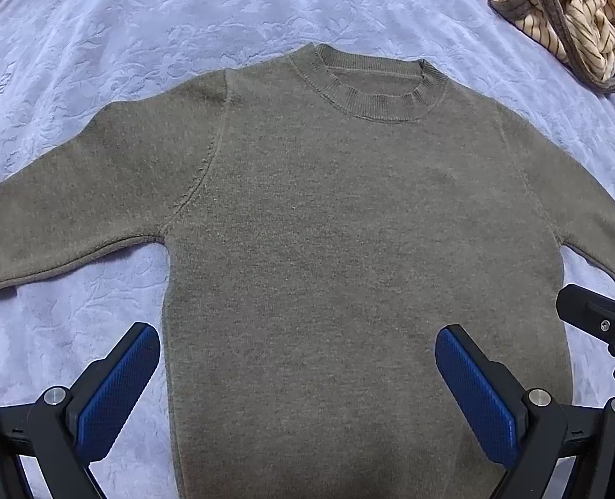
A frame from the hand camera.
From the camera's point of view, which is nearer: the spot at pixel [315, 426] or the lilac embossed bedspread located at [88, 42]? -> the spot at pixel [315, 426]
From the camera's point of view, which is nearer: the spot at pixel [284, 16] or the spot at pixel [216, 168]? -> the spot at pixel [216, 168]
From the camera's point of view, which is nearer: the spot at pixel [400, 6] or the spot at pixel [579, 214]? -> the spot at pixel [579, 214]
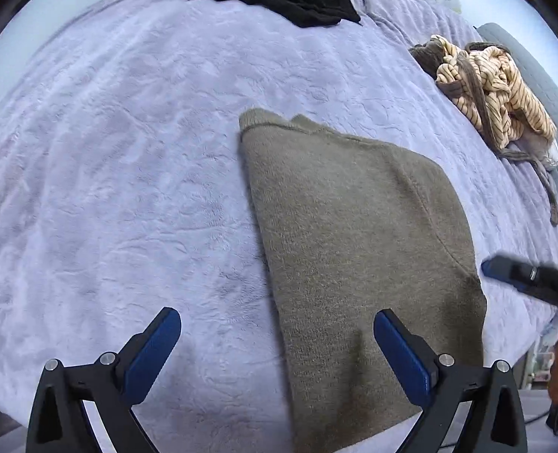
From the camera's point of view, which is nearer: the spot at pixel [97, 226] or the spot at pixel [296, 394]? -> the spot at pixel [296, 394]
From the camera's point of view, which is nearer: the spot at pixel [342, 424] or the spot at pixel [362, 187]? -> the spot at pixel [342, 424]
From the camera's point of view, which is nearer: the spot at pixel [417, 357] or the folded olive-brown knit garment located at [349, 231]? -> the spot at pixel [417, 357]
